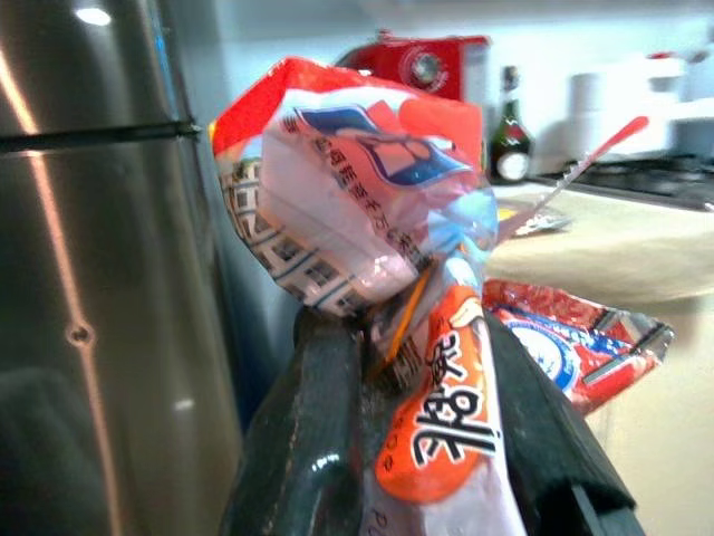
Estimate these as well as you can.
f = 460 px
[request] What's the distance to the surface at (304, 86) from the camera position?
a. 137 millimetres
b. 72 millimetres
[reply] b.
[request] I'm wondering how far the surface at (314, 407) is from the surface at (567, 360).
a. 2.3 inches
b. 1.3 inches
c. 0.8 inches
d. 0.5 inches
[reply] a.
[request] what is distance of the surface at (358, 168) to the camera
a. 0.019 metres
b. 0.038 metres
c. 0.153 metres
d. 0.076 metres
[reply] d.
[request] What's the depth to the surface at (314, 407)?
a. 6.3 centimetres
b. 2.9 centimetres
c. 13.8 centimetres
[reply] a.
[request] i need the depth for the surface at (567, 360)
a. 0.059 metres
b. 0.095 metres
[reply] b.
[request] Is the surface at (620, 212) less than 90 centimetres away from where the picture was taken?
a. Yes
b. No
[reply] a.
